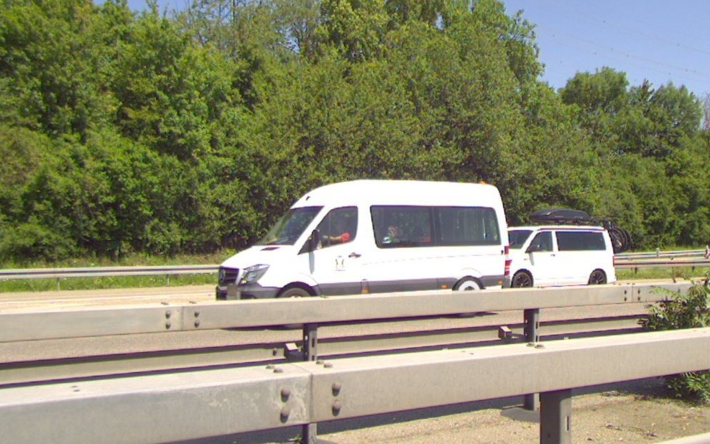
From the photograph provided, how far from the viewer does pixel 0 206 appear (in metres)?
28.5

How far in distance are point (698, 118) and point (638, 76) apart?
7122mm

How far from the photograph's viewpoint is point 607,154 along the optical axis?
57851 millimetres

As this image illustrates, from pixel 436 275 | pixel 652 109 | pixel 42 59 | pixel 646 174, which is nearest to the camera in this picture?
pixel 436 275

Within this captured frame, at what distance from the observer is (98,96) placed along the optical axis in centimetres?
3135

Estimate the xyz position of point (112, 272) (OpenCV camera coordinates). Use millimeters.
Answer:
(-9309, 1867, 27499)

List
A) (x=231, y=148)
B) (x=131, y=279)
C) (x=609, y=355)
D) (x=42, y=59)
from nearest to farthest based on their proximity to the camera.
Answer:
(x=609, y=355) < (x=131, y=279) < (x=42, y=59) < (x=231, y=148)

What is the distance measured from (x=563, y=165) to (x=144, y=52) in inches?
1130

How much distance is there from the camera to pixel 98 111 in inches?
1254

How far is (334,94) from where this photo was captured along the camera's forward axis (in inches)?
1493

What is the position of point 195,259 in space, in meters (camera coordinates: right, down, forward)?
(-7.22, 1.66, 32.35)

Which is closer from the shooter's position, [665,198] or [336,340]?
[336,340]

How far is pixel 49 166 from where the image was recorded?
2874 cm

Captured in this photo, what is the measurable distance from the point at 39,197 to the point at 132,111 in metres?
5.89

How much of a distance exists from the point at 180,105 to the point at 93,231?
6.92 metres

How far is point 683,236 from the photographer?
6063 cm

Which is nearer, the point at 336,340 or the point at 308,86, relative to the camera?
the point at 336,340

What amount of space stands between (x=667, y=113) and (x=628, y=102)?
4.05 metres

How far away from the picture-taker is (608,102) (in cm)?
6125

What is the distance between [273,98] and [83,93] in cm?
850

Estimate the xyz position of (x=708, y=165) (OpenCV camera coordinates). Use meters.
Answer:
(31.07, -4.78, 61.36)

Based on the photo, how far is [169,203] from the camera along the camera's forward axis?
108 feet

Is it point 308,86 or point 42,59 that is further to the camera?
point 308,86
